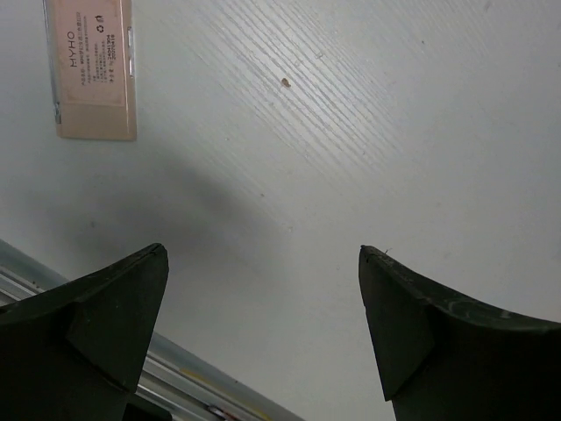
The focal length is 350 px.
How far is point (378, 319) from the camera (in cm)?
12.0
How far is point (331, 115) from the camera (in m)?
0.24
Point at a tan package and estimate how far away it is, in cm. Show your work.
Pixel: (88, 31)
Edge pixels: (51, 71), (133, 67)
Apparent span = √((133 - 51)² + (71 - 67)²) = 82 px
Physical span ≈ 4.6 cm
Depth = focal length × physical span / apparent span = 350 × 4.6 / 82 = 19.6 cm
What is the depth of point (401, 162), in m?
0.26
